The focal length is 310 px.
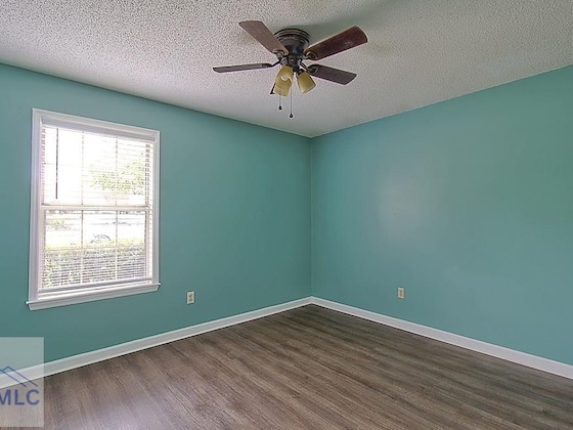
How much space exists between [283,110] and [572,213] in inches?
108

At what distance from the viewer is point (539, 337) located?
2667 mm

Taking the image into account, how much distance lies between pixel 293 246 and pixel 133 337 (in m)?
2.25

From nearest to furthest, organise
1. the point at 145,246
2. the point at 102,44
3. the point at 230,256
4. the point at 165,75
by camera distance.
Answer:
1. the point at 102,44
2. the point at 165,75
3. the point at 145,246
4. the point at 230,256

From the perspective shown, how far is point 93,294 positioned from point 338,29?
2874mm

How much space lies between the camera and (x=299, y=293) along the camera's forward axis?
4468 millimetres

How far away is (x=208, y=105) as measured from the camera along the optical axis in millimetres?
3273

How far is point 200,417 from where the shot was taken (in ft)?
6.58

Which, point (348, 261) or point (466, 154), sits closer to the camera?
point (466, 154)

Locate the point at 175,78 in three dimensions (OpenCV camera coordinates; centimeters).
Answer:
(-95, -117, 261)

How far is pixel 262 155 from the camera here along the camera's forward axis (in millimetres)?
4032

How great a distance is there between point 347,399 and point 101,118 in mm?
3100

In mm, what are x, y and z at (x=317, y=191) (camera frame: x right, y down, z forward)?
(454, -339, 4557)

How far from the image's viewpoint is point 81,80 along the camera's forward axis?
2618mm

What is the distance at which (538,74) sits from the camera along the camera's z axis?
2.64m

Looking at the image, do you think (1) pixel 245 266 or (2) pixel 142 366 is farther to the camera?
(1) pixel 245 266

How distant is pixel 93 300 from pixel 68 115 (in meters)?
1.62

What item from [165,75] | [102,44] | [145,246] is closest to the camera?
[102,44]

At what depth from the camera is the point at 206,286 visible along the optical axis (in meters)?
3.48

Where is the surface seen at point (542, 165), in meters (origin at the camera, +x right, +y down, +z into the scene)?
(2.15, -0.42, 2.66)

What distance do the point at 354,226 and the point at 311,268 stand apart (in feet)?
3.24

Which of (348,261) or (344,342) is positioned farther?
(348,261)

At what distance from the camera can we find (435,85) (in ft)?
9.34
